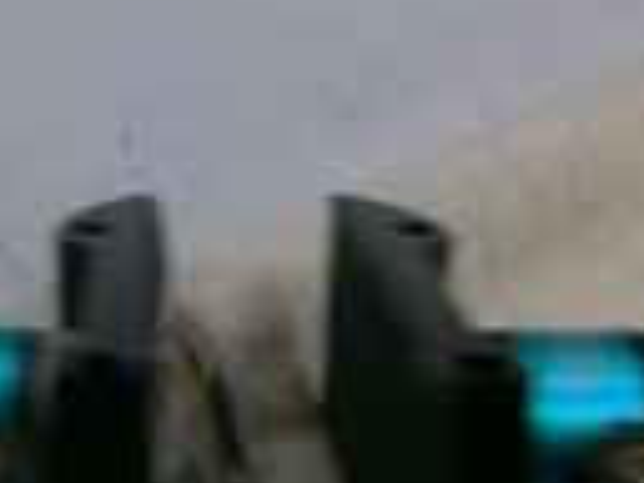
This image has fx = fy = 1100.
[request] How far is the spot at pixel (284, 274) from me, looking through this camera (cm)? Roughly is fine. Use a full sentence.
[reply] The spot at pixel (284, 274) appears at a camera distance of 11 cm.
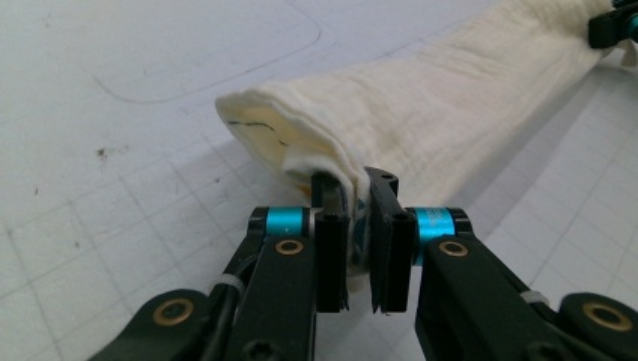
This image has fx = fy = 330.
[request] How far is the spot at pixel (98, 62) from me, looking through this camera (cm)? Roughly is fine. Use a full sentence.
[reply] The spot at pixel (98, 62) appears at a camera distance of 18 cm.
